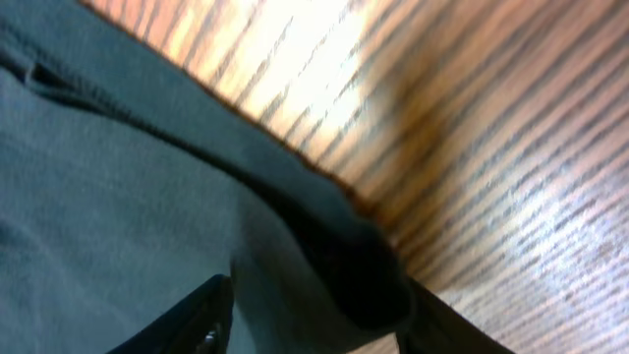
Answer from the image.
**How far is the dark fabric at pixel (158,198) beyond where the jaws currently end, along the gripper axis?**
0.017 m

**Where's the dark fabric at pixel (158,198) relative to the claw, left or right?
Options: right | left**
left

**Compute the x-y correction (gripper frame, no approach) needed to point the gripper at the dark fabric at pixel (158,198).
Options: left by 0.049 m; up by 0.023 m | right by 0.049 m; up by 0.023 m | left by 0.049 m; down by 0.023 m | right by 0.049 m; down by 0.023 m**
left by 0.049 m; up by 0.023 m

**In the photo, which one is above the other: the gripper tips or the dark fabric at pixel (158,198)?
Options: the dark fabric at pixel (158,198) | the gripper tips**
the dark fabric at pixel (158,198)

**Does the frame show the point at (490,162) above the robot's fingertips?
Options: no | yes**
yes

